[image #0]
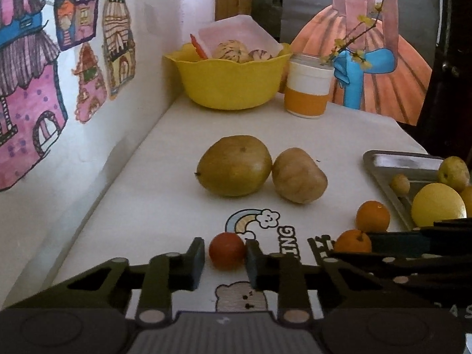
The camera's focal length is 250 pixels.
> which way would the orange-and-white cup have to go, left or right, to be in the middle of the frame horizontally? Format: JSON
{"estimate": "left"}
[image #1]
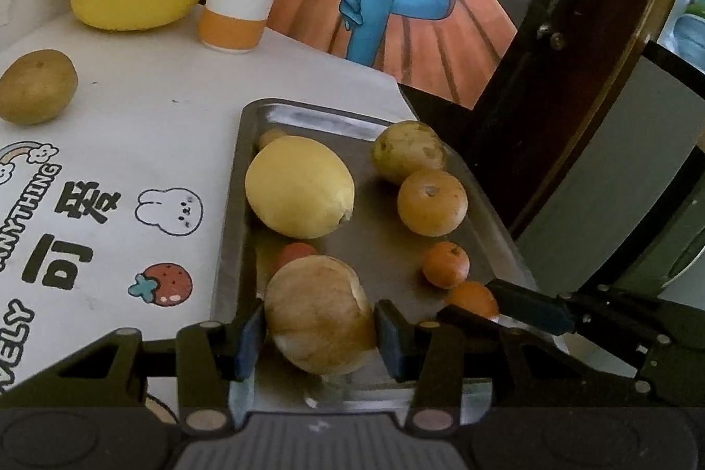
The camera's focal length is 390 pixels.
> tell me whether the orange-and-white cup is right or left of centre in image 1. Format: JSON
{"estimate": "left"}
